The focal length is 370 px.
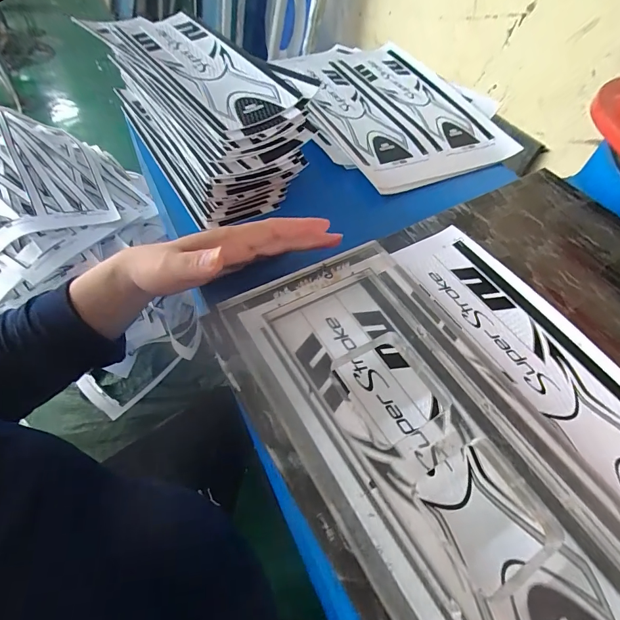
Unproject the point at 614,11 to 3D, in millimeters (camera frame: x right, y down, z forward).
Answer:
(623, -611, 784)

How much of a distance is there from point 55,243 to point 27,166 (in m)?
0.192

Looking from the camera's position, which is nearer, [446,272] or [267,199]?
[446,272]

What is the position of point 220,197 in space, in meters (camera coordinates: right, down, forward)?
(-0.091, -0.114, 0.377)

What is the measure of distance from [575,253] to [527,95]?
0.869 meters

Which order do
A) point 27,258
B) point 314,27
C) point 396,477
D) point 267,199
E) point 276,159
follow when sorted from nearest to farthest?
point 396,477, point 276,159, point 267,199, point 27,258, point 314,27

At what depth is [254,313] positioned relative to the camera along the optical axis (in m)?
0.289

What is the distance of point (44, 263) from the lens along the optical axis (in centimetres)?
60.6

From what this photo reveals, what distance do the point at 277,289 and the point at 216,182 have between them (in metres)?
0.137

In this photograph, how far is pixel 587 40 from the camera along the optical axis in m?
0.849

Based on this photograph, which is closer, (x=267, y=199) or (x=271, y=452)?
(x=271, y=452)

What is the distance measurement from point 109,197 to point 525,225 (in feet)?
2.318

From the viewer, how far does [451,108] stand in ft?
1.856

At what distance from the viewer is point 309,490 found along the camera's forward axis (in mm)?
231

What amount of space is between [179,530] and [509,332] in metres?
0.451

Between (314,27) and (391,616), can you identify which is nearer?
(391,616)

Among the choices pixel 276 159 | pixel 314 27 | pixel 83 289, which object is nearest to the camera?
pixel 83 289

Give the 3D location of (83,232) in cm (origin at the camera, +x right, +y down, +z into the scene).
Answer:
(-40.0, -13.6, 65.0)

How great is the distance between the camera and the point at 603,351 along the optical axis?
307 mm

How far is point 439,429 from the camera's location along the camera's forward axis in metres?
0.250

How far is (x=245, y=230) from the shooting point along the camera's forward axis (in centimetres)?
29.3

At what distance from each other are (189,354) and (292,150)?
0.561m

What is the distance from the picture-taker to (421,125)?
521 millimetres
